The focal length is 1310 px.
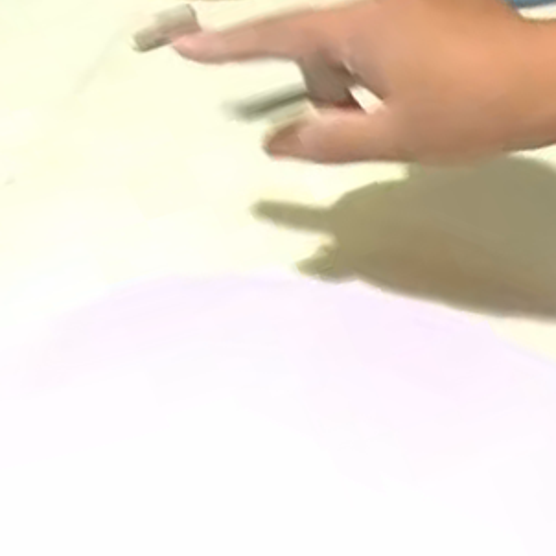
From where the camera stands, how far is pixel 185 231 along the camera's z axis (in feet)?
1.792

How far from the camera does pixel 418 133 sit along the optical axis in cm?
45.7

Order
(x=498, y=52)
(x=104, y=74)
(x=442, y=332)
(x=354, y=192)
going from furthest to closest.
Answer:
(x=104, y=74) > (x=354, y=192) > (x=442, y=332) > (x=498, y=52)

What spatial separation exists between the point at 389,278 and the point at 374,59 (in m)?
0.097

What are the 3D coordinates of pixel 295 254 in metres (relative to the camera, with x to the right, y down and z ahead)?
(0.007, -0.009, 0.528)

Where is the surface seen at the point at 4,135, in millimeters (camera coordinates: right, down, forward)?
(-122, -65, 602)

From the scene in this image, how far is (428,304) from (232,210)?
0.096 m

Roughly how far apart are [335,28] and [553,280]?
133 mm

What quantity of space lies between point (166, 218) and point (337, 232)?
2.86 inches

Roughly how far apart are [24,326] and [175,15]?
0.635ft

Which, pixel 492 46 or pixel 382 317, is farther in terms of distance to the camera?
pixel 382 317

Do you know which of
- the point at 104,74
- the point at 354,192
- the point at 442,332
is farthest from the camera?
the point at 104,74

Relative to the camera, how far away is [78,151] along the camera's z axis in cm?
58.6

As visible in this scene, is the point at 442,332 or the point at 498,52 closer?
the point at 498,52

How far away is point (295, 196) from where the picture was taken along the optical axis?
551mm

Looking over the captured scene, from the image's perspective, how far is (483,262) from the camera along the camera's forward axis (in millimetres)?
519

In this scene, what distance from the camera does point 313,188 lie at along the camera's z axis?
1.803ft

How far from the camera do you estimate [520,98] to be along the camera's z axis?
0.435 metres

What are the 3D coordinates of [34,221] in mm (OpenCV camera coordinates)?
(-99, -24, 552)

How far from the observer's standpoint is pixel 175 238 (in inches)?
21.36

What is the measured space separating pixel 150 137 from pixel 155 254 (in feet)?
0.232

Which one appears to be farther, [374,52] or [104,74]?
[104,74]

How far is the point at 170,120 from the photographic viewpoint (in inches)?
23.08
